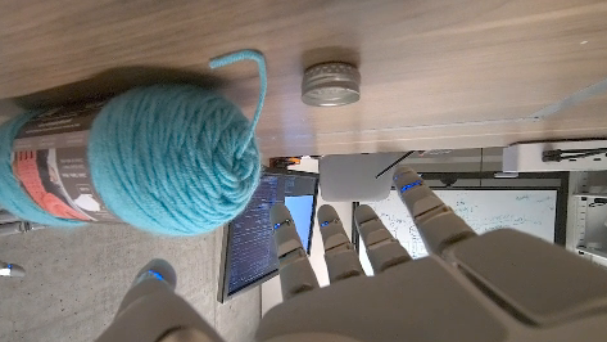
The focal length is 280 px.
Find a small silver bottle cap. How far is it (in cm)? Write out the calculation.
Position in the image: (333, 84)
Endpoints: (302, 84), (359, 84)
Apparent size = 359 - 302 = 57 px
Actual size ~ 3.5 cm
Distance from the camera = focal length * actual size / apparent size = 280 * 3.5 / 57 = 17.2 cm
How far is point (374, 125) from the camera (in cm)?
35.1
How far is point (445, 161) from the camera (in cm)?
191.9
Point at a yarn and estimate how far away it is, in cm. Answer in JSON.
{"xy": [172, 160], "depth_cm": 16.7}
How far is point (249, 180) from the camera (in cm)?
20.7
